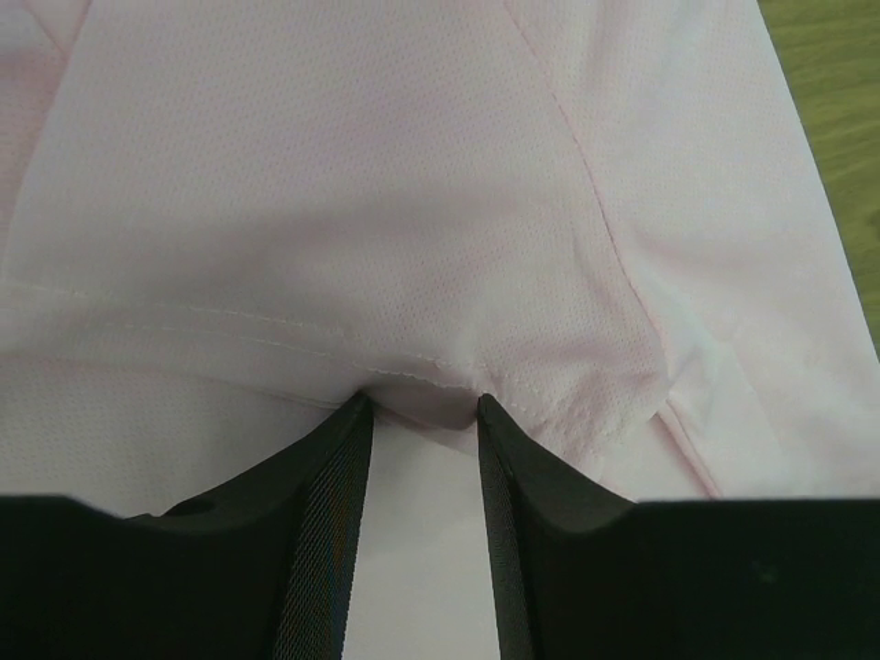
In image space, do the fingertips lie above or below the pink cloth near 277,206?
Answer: below
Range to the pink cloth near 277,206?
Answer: 12.9 cm
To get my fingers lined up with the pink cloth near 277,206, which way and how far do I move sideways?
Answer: left by 3.4 cm
